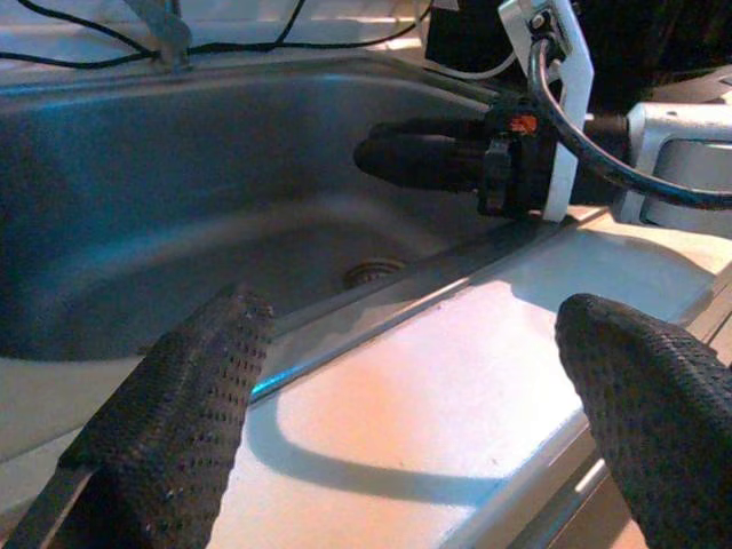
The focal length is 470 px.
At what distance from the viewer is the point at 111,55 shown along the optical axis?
45.9 cm

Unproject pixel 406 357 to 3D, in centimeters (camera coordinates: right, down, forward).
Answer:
(1.4, 2.9, 17.6)

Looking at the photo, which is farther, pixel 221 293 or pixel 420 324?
pixel 420 324

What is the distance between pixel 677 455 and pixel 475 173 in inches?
7.43

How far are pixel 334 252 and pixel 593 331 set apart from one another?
1.574ft

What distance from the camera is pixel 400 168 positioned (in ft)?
0.826

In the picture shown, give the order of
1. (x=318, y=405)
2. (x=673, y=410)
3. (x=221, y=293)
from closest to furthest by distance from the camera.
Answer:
(x=673, y=410) < (x=221, y=293) < (x=318, y=405)

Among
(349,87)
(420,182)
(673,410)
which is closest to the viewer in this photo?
(673,410)

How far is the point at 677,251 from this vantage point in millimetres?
251

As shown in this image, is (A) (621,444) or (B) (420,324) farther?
(B) (420,324)

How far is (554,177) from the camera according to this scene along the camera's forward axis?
0.747ft

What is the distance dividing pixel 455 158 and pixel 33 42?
1.408ft

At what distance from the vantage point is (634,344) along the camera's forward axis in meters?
0.077

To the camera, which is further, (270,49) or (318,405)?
(270,49)

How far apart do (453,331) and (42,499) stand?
15.6cm

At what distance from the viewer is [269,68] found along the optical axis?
0.510 meters

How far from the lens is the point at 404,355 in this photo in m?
0.177

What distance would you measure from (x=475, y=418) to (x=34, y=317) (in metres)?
0.398

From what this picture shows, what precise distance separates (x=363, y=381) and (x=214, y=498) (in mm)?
94

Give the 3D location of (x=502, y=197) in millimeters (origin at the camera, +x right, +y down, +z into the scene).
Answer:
(68, -42, 235)

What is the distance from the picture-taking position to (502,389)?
16.6 cm

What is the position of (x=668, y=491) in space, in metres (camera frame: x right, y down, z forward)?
(0.042, 0.030, 0.065)

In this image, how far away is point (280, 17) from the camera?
56.5cm
